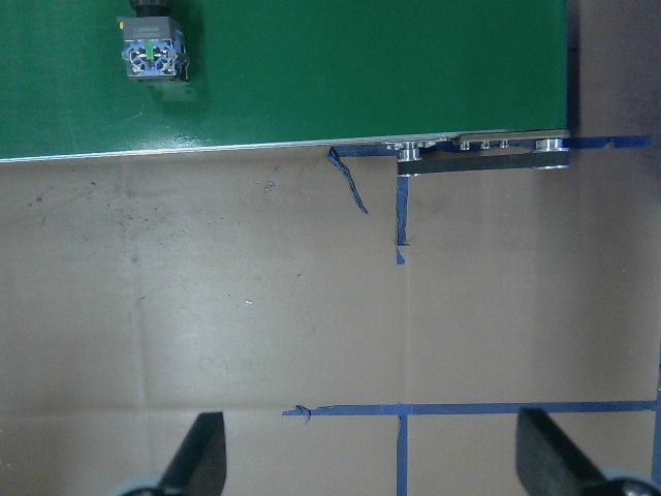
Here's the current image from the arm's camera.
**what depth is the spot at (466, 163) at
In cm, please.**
Close to 36.6 centimeters.

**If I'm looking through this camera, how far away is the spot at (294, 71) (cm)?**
Approximately 34.9 centimeters.

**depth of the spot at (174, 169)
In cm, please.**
Close to 43.1 centimeters.

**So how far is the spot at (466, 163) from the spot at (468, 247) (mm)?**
approx 93 millimeters

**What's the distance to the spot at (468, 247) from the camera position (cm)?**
I'd estimate 43.1 centimeters.

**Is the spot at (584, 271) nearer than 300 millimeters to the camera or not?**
no

